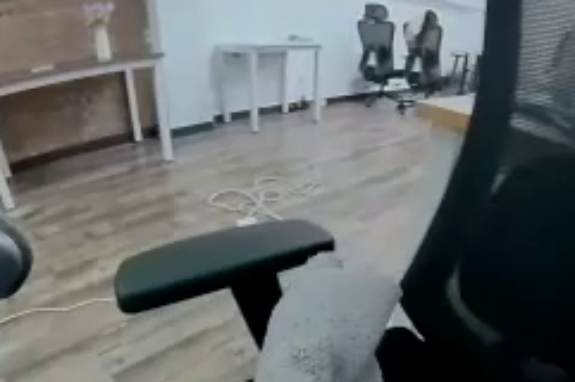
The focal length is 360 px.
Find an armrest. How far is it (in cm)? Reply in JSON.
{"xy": [175, 273], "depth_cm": 33.7}
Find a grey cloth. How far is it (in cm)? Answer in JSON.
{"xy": [318, 371], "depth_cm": 10.2}
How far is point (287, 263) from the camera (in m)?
0.38
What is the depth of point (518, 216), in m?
0.34
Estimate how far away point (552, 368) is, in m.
0.32
